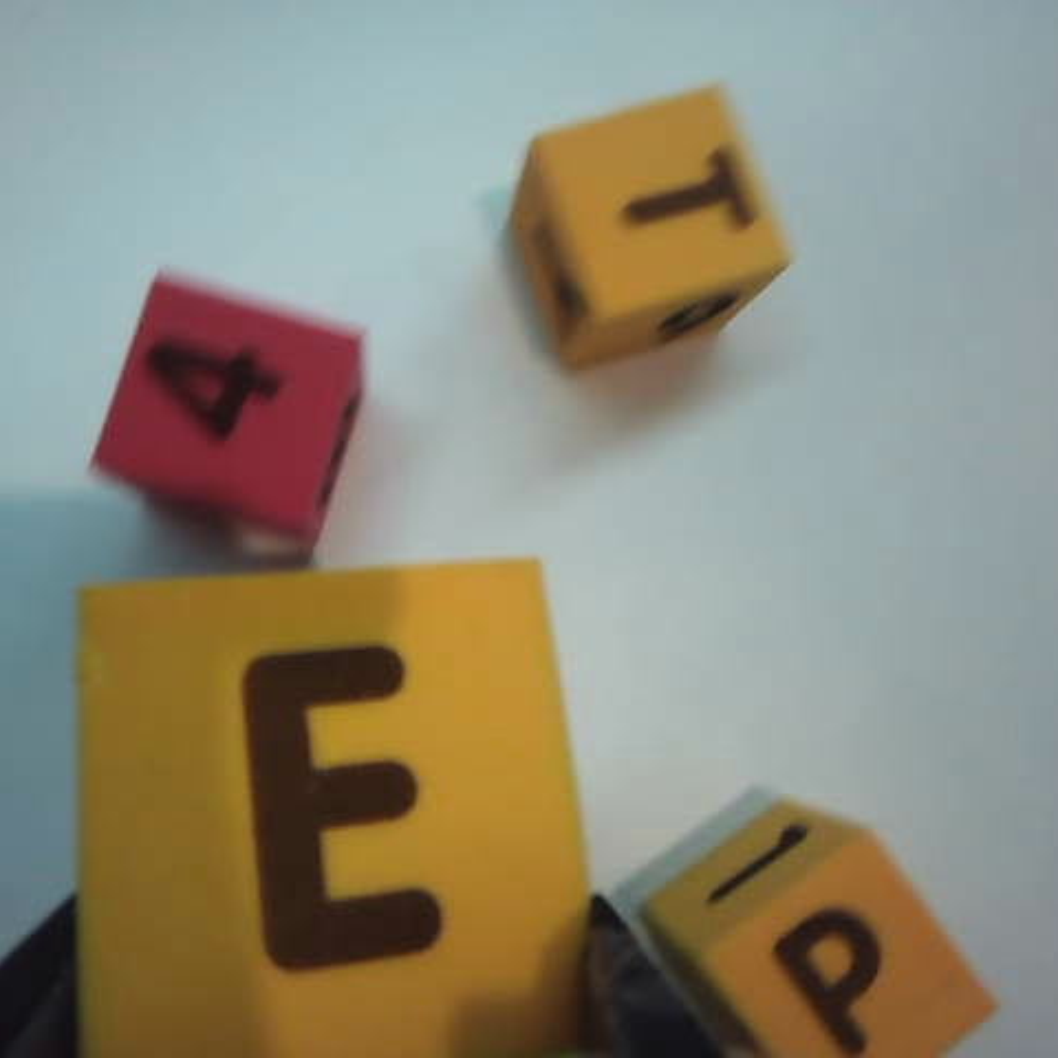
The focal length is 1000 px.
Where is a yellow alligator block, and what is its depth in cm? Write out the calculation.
Position in the image: (333, 854)
Endpoints: (80, 808), (576, 808)
Apparent span = 576 − 80 = 496 px
Physical span ≈ 4.7 cm
Distance = focal length × physical span / apparent span = 1000 × 4.7 / 496 = 9.5 cm
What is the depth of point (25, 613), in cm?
27.0
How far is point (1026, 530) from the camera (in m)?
0.29
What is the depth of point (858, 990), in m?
0.22
